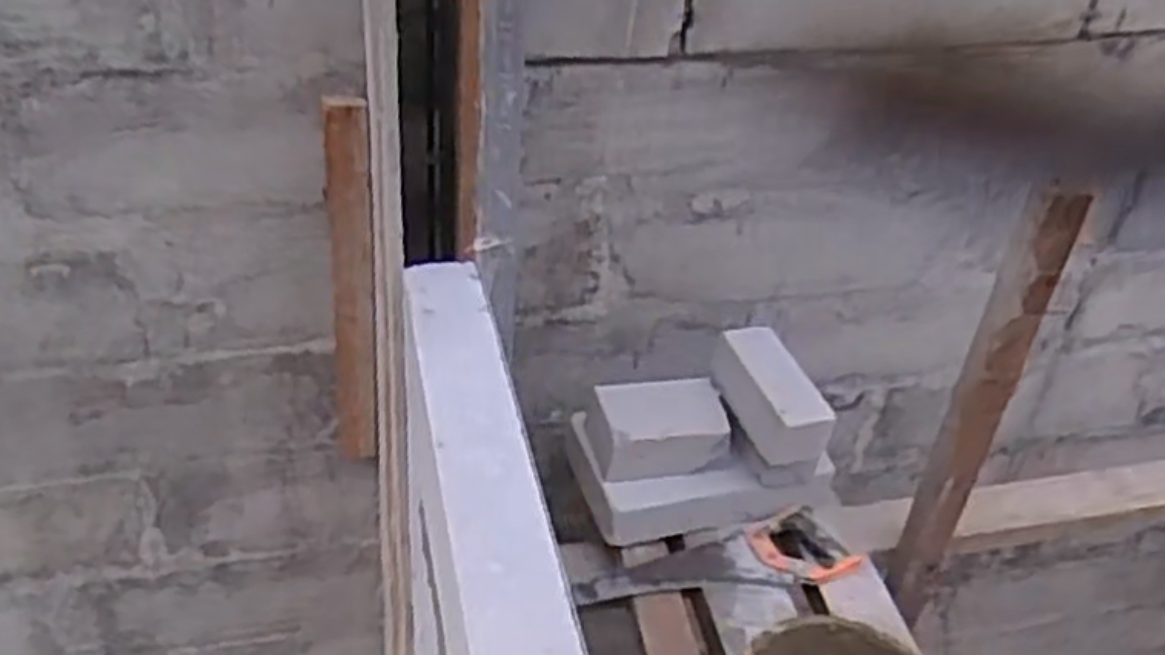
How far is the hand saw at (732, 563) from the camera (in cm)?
146.1
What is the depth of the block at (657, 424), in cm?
149.7
